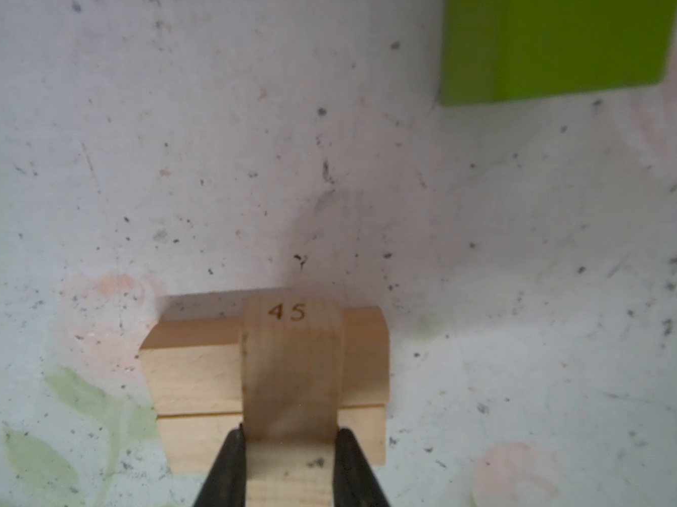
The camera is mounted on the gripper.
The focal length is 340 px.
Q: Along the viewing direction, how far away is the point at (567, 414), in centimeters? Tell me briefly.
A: The point at (567, 414) appears at a camera distance of 13.5 cm.
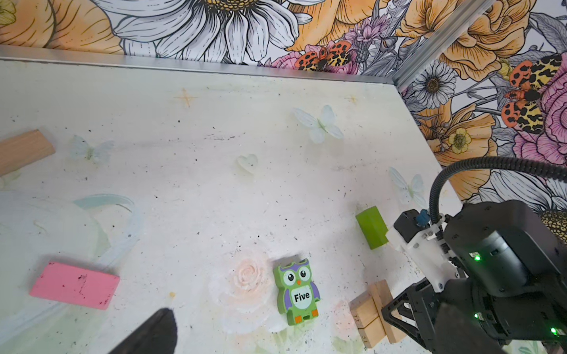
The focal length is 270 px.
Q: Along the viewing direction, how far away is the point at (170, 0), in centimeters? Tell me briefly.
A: The point at (170, 0) appears at a camera distance of 39.2 cm.
